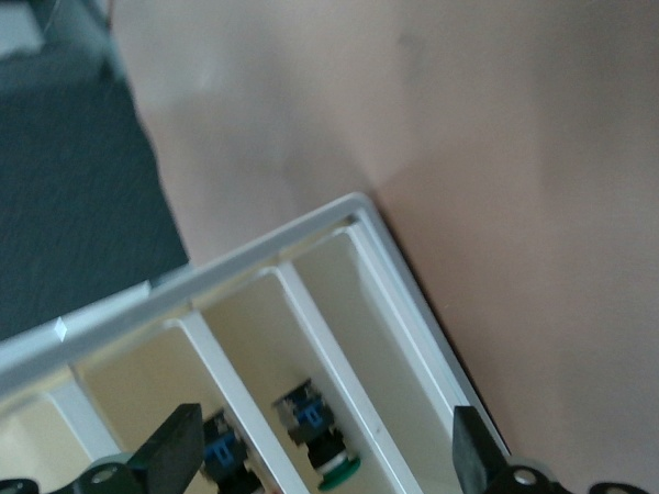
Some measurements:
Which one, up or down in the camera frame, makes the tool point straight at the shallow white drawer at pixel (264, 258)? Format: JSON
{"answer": "up"}

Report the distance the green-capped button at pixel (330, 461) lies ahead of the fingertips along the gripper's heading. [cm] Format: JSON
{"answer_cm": 14.9}

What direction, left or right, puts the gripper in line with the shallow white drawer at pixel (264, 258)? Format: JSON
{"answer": "left"}

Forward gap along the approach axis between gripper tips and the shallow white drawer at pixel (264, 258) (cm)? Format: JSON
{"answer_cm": 10.5}

